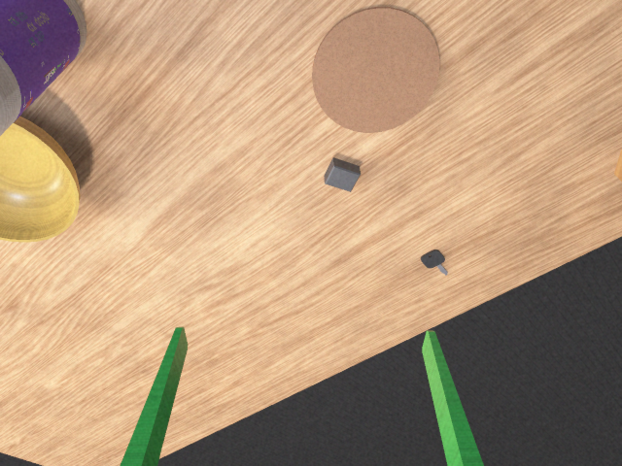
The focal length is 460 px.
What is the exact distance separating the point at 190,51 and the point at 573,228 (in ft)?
1.405

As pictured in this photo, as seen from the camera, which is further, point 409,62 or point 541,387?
point 541,387

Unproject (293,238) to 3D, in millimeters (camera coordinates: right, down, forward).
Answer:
(-18, 6, 498)

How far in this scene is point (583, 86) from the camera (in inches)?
15.42

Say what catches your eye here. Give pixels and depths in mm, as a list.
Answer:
- coaster (375, 69): 373 mm
- key (433, 260): 522 mm
- block (342, 175): 426 mm
- bowl (35, 184): 438 mm

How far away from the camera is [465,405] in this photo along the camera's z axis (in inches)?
100.06

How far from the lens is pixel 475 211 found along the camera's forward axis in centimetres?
47.9

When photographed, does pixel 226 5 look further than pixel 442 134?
No

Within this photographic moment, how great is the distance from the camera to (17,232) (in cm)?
43.3

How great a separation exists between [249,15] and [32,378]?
60.8cm

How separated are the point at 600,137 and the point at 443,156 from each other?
5.65 inches

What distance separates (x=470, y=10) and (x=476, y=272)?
299 mm

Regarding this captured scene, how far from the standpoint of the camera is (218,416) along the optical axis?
0.753m

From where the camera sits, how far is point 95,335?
1.975 ft

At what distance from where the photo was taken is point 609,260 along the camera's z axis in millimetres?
1807

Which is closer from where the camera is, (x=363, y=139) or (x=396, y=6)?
(x=396, y=6)

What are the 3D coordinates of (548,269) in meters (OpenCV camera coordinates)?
(0.281, 0.043, 0.541)

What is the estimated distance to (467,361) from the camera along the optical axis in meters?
2.254
